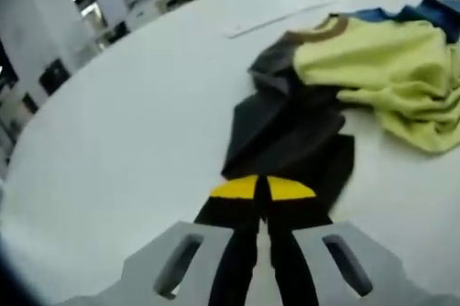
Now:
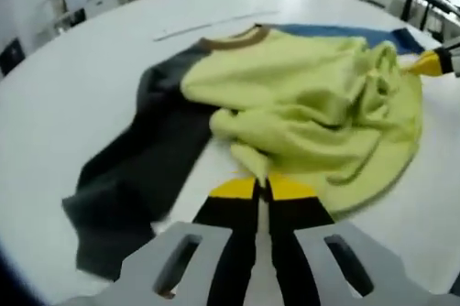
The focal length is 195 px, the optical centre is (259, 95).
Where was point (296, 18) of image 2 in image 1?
[358, 5]
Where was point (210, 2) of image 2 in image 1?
out of view
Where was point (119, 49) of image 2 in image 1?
[188, 50]
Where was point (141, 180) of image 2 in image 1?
hidden
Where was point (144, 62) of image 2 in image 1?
[226, 60]
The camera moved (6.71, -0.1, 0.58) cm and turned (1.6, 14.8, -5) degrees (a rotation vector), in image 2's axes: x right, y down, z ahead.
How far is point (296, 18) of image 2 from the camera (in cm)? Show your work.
Match in image 1: (358, 5)
Lens distortion: too large to triangulate
Depth ≈ 42.2 cm
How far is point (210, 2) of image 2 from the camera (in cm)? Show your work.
Match in image 1: out of view, so can't triangulate
Depth ≈ 53.3 cm
